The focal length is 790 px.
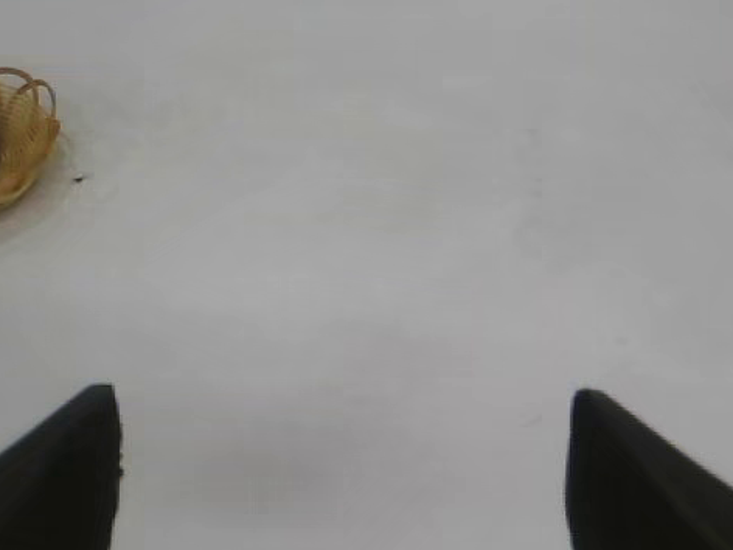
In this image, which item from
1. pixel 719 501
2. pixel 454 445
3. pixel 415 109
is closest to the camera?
pixel 719 501

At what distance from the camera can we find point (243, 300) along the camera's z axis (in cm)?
40.5

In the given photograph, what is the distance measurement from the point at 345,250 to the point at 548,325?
11.2cm

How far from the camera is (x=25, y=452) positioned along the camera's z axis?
9.7cm

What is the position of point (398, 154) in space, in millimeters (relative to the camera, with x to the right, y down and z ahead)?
(19, -73, 476)

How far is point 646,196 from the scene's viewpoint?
0.460 m

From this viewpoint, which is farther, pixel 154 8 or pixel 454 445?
pixel 154 8

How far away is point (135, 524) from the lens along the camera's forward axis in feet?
1.094

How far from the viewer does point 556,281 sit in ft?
1.375

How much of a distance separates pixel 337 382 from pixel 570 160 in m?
0.206

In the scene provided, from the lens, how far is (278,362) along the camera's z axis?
0.383m

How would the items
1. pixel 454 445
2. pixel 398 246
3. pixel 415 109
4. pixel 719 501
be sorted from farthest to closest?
pixel 415 109
pixel 398 246
pixel 454 445
pixel 719 501

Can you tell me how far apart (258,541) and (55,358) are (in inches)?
5.30

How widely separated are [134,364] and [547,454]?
0.195 metres

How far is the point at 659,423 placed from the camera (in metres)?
0.370

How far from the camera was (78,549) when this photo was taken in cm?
10.5

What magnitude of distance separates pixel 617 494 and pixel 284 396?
27.8 centimetres

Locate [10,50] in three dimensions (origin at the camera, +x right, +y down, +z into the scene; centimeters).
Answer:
(-24.0, -15.1, 52.8)

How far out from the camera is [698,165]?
47.7 cm

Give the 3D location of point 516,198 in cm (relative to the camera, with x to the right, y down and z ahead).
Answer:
(8.6, -4.4, 45.6)

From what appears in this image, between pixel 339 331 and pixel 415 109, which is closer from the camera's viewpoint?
pixel 339 331

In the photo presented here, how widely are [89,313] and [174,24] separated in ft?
0.821
